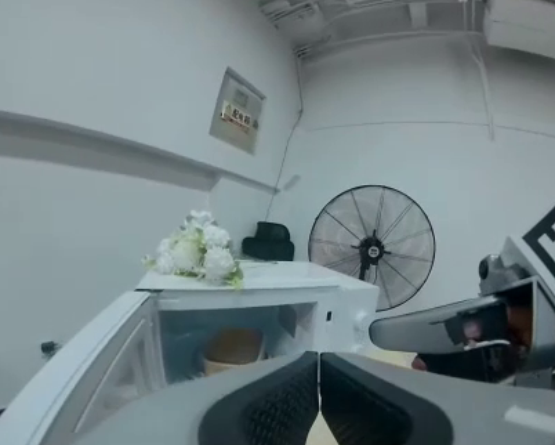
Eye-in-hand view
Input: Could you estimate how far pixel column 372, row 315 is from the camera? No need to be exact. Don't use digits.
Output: Forty centimetres.
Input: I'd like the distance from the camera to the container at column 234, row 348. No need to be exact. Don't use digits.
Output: Forty-one centimetres.
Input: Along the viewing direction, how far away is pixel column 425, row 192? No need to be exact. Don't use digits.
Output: One hundred thirty-seven centimetres.
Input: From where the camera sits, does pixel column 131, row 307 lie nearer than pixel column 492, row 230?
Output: Yes.
